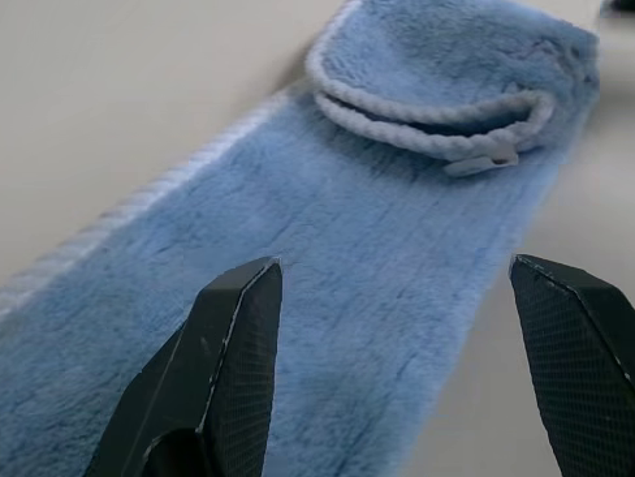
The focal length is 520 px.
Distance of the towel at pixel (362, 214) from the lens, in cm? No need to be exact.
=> That's 17 cm.
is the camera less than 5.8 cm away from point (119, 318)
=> no
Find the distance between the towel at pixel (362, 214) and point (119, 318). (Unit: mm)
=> I get 81 mm.
